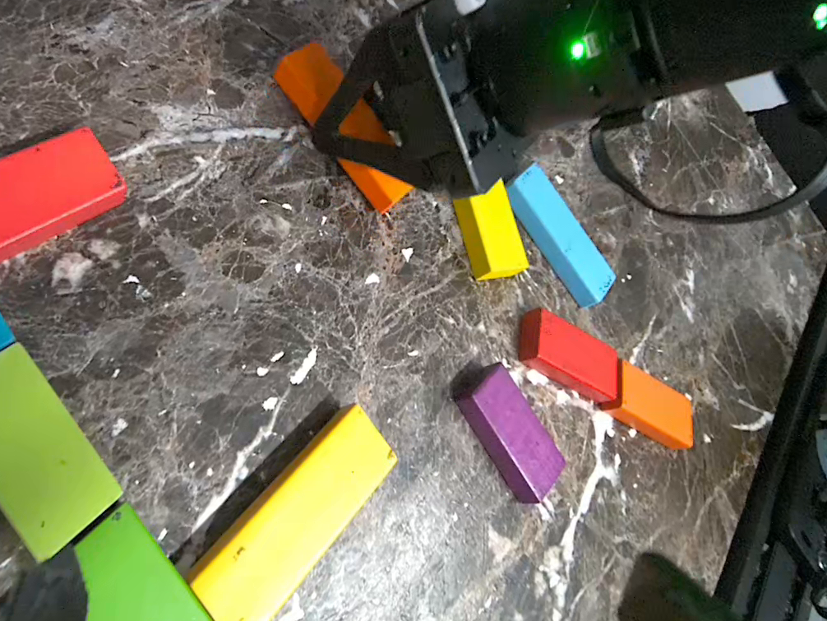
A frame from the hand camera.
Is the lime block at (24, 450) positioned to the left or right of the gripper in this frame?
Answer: left
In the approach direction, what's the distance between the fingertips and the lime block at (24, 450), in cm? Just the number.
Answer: 7.1
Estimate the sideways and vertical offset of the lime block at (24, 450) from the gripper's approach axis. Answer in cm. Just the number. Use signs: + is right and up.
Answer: -10.1, -4.1
